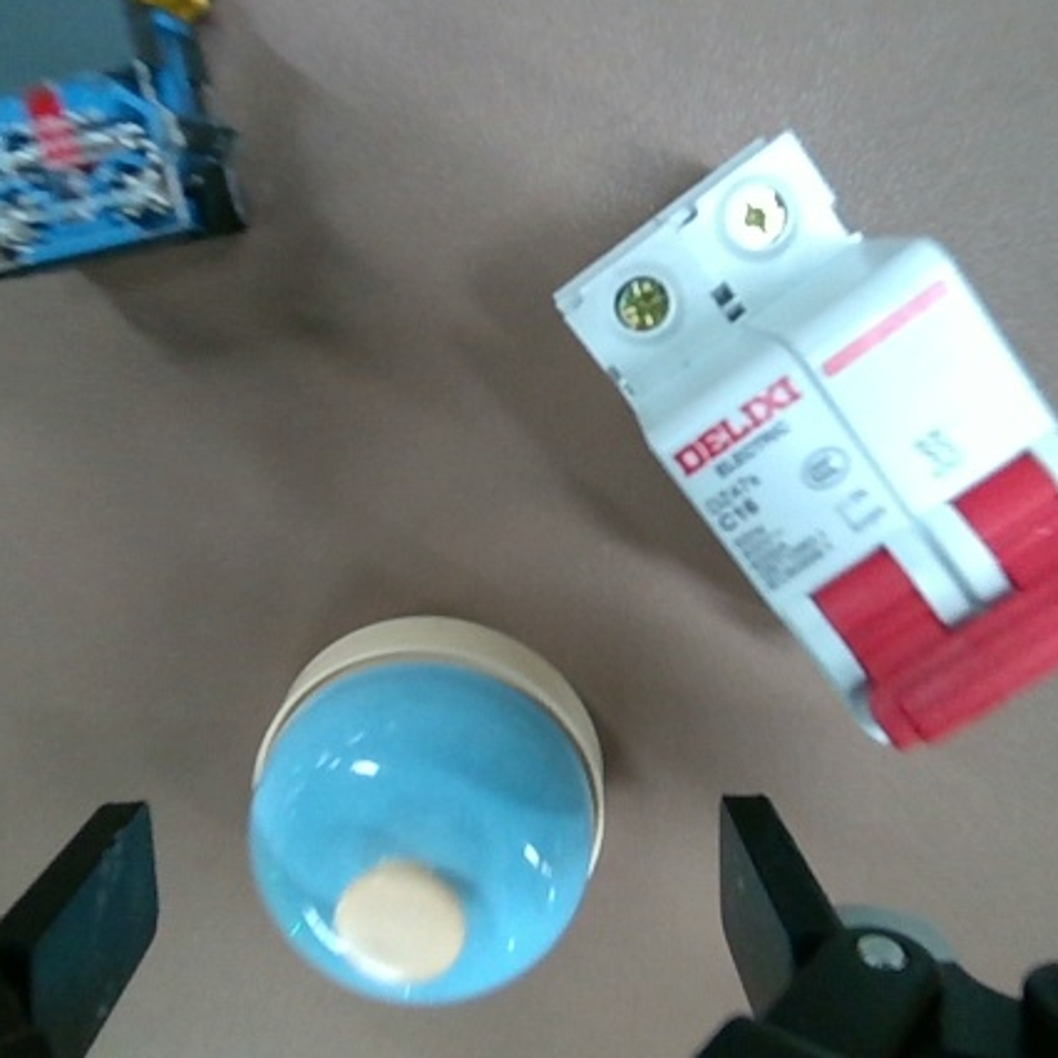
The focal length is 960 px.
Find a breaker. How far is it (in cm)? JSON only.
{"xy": [818, 373], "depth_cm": 9.8}
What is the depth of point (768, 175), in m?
0.12
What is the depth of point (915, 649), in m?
0.10
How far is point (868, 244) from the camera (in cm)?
11.0
